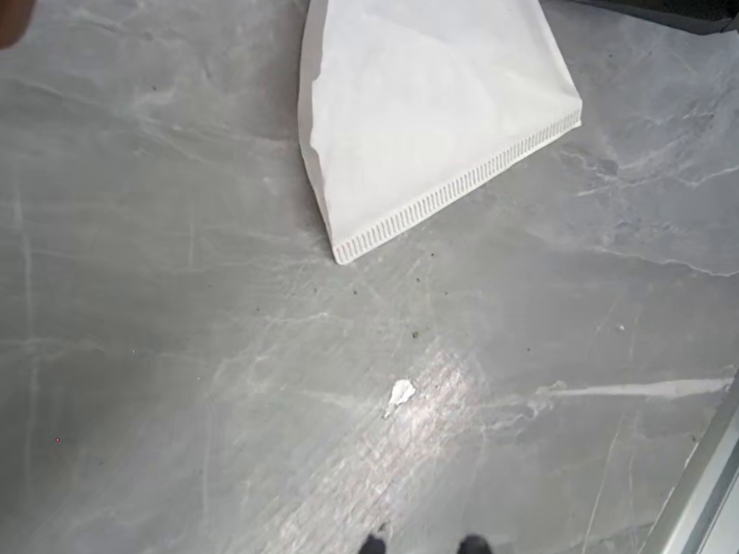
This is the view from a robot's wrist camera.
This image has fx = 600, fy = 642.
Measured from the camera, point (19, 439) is 16.4 cm away.
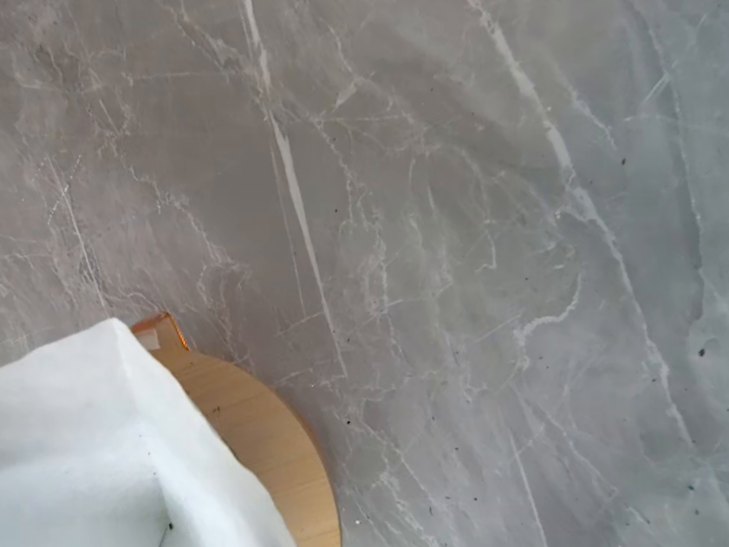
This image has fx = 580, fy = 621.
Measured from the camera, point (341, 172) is 31.0 cm away.
